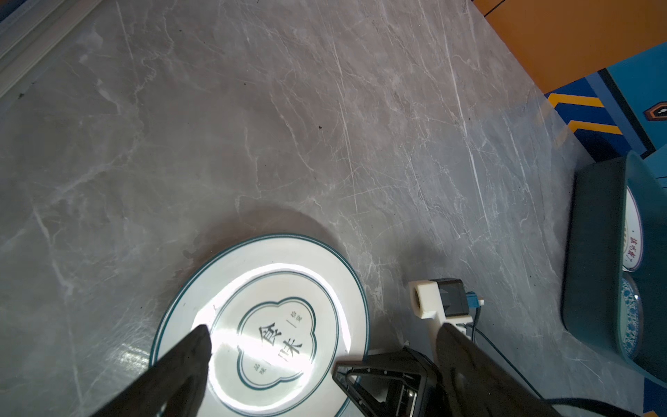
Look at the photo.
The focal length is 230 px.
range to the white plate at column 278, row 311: 21.4 centimeters
